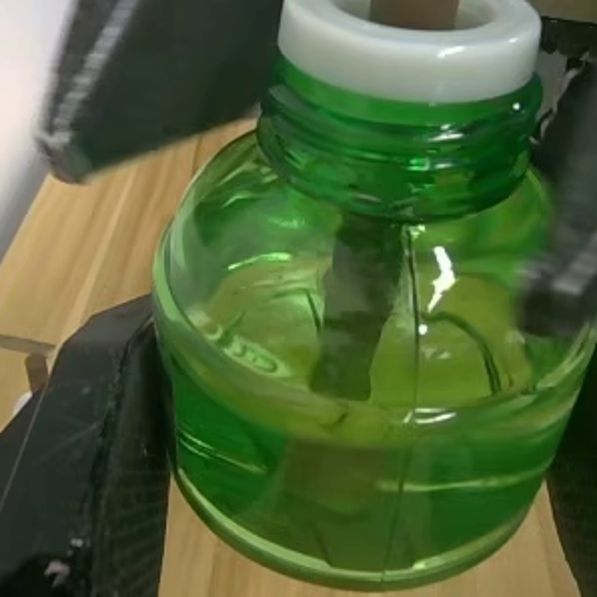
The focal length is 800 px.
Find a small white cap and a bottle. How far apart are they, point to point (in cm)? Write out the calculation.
Small white cap: pixel (477, 61), depth ≈ 5.9 cm
Bottle: pixel (371, 417), depth ≈ 6.5 cm
Difference in the image plane ≈ 2.9 cm
Depth difference = 6.5 - 5.9 = 0.6 cm
Distance = sqrt(difference in the image plane^2 + depth difference^2) = sqrt(2.9^2 + 0.6^2) = 3.0 cm
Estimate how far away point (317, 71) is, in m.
0.062
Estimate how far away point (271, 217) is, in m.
0.069
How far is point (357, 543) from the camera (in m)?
0.073
